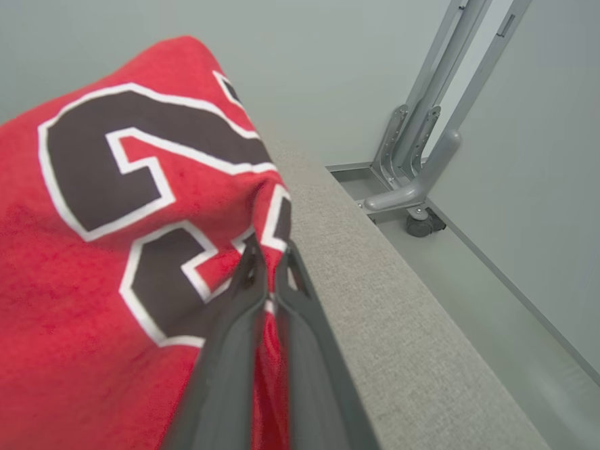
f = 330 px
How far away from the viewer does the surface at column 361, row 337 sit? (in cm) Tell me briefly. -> About 20.7 centimetres.
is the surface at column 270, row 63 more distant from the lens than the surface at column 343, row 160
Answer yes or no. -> no
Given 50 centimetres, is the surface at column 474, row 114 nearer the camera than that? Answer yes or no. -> no
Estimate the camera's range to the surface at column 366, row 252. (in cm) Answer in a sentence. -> I'd estimate 26.0 centimetres.
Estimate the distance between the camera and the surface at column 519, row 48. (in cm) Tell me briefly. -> Around 55.5 centimetres.
